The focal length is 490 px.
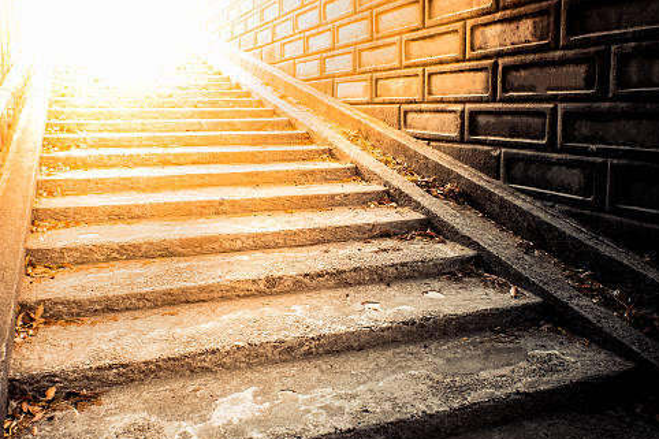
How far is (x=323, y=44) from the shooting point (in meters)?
7.11

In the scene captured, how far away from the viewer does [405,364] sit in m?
2.68

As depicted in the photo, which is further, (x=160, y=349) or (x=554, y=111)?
(x=554, y=111)

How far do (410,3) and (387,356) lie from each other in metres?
4.03

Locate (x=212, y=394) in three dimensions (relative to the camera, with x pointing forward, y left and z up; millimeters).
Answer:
(2379, 564, -840)

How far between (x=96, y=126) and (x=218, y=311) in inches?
133

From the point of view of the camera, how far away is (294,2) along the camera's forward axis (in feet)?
25.7

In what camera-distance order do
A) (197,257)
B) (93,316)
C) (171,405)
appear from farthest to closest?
(197,257)
(93,316)
(171,405)

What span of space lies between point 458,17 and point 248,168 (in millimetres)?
2475

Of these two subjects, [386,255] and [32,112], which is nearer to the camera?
[386,255]

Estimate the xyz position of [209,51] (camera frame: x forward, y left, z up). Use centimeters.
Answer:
(1026, 255, 358)

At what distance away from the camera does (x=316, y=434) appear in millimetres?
2135

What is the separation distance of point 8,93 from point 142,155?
4.25 feet

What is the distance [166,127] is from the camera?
5.56 meters

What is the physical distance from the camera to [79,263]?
126 inches

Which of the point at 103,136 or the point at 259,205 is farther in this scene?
the point at 103,136

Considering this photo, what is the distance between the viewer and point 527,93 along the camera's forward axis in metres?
4.13

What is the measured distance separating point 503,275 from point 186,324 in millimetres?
2132

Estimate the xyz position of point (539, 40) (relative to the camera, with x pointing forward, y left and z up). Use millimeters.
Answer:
(3951, -1671, 1431)

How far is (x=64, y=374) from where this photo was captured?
7.48 ft

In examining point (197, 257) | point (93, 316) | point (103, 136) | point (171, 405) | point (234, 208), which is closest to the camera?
point (171, 405)

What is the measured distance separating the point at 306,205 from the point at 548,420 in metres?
2.45

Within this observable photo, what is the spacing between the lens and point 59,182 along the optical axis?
400 cm
